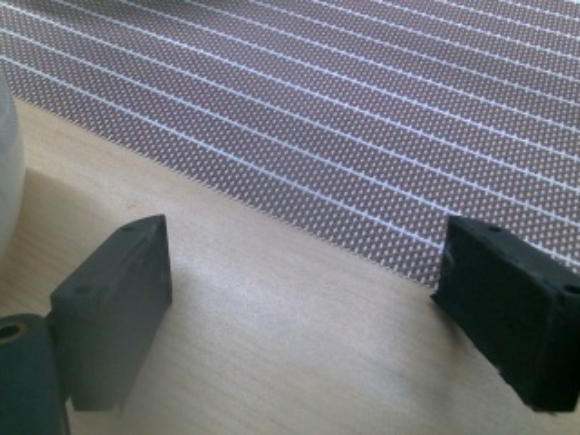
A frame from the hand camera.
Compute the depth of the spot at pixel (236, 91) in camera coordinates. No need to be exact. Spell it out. Six inches
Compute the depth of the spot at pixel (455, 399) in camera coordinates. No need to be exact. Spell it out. Four inches
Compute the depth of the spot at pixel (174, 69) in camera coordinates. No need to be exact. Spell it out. Six inches
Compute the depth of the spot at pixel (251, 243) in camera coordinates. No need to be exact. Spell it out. Four inches
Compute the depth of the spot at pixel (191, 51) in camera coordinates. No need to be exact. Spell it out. Six inches
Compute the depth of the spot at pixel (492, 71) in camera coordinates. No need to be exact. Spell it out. Six inches
